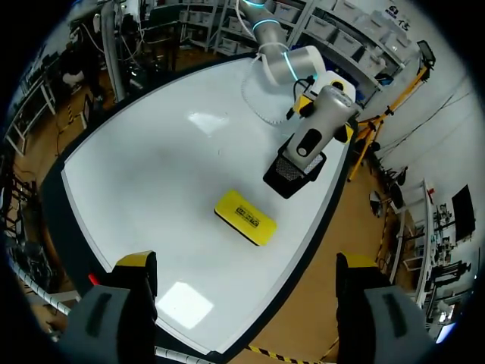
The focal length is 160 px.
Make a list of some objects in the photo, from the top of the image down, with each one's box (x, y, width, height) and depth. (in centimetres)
1. yellow tripod: [347, 41, 89, 141], 119.1 cm
2. white storage bin: [236, 43, 19, 11], 167.4 cm
3. white desk: [62, 58, 286, 295], 27.7 cm
4. yellow whiteboard eraser: [214, 190, 63, 56], 27.0 cm

